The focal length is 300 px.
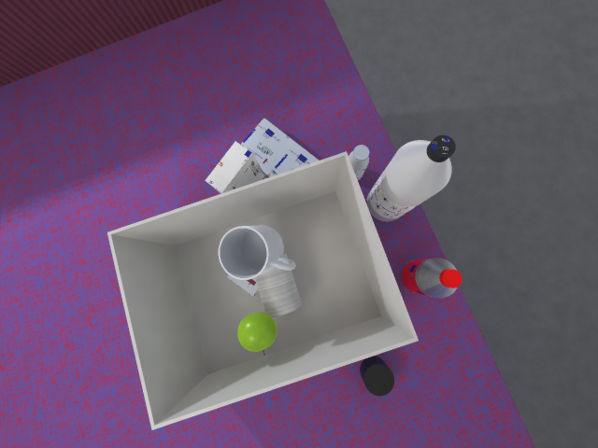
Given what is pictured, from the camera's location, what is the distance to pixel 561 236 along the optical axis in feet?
4.877

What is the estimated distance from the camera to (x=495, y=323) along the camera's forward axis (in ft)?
4.731

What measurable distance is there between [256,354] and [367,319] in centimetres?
24.8

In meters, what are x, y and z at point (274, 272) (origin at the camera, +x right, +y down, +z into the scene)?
(-0.046, 0.089, 0.563)

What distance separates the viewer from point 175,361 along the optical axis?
538 millimetres

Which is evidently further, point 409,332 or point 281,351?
point 281,351

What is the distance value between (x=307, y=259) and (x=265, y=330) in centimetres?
20.1

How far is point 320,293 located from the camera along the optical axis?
2.161ft

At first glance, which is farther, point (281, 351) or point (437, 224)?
point (437, 224)

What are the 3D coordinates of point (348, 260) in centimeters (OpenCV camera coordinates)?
(10.8, 8.1, 66.6)

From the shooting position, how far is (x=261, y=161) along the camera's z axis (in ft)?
2.212

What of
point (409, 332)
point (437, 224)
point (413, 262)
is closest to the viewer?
point (409, 332)

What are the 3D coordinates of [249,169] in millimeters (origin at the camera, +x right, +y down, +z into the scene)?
(-92, -101, 559)

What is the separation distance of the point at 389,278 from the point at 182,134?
1.925ft

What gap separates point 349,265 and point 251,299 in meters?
0.228

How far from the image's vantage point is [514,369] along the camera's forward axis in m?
1.407

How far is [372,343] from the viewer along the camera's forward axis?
469 millimetres

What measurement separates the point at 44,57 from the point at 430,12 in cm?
185.0

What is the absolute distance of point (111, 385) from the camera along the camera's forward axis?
657 millimetres

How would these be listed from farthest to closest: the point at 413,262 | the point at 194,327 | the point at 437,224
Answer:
1. the point at 437,224
2. the point at 194,327
3. the point at 413,262

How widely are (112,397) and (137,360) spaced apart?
0.314 metres

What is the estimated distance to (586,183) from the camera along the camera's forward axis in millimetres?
1519
